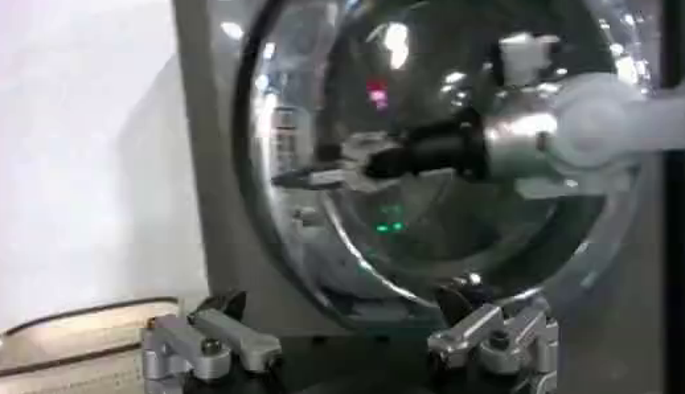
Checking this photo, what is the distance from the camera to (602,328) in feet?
2.224

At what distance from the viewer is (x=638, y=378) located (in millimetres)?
710

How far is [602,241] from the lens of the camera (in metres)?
0.597

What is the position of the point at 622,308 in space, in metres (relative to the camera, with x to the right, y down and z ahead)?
(0.430, 0.172, 0.685)

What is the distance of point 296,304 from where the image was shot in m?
0.617

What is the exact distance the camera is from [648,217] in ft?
2.264

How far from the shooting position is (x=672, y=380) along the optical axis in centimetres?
73.6

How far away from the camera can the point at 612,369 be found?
69.1 centimetres

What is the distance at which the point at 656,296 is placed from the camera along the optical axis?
0.710 meters

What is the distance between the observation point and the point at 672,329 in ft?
2.379

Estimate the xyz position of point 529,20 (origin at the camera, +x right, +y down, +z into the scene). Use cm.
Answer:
(25.8, -24.4, 61.0)

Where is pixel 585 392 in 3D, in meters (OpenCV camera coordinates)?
(0.372, 0.299, 0.680)
